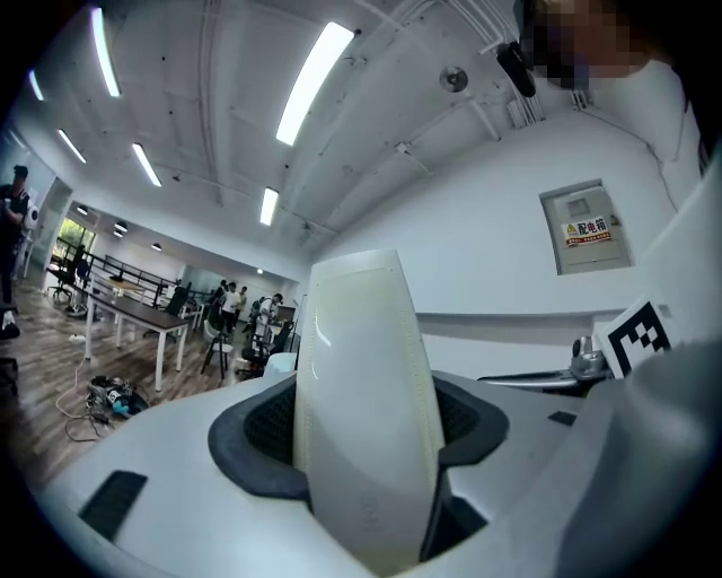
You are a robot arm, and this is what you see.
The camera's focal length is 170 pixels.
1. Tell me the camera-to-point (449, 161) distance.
It's 145 centimeters away.
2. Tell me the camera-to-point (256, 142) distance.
It's 188 centimeters away.
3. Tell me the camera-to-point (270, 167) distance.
It's 236 centimeters away.
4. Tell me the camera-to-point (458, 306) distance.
It's 106 centimeters away.
